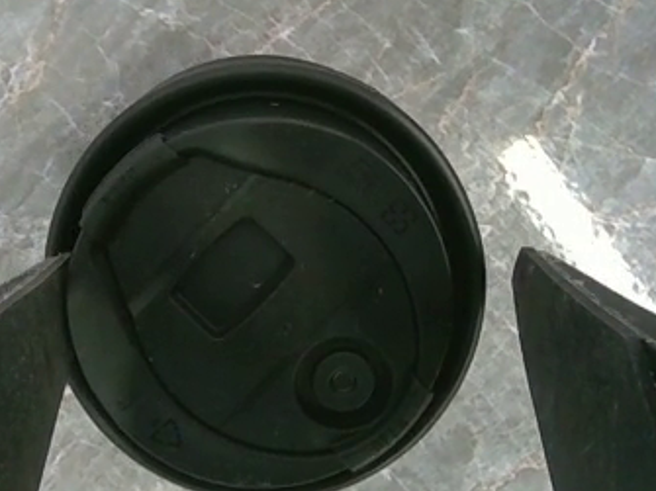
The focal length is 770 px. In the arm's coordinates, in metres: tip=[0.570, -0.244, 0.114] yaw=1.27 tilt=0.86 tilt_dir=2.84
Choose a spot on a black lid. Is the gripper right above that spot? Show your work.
Black lid: pixel (269, 233)
Spot straight below the gripper: (296, 273)
Error right in the image ≈ -0.005 m
Error up in the image ≈ 0.008 m
Image right, in the arm's axes = (cos(yaw), sin(yaw)) = (cos(1.27), sin(1.27)) = (0.296, 0.955)
Image up, in the arm's axes = (-sin(yaw), cos(yaw)) = (-0.955, 0.296)
Move = error right × image right + error up × image up = -0.005 × (0.296, 0.955) + 0.008 × (-0.955, 0.296) = (-0.009, -0.002) m
Goal = tip + move = (0.570, -0.244) + (-0.009, -0.002) = (0.561, -0.246) m
Length of the move = √((-0.009)² + (-0.002)²) = 0.009 m
Lined up (within 0.02 m)? 0.009 < 0.02, so yes
